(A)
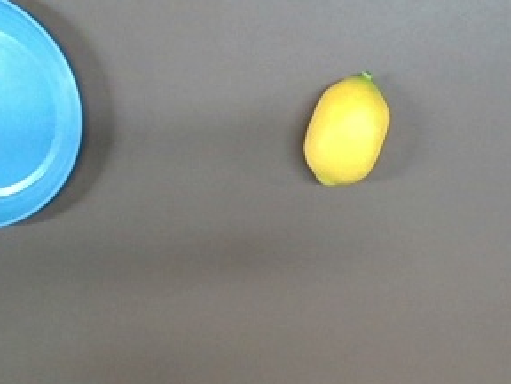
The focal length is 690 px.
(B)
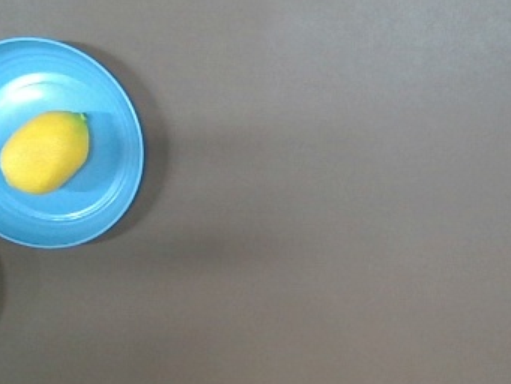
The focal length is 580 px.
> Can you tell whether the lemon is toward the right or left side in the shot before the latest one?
right
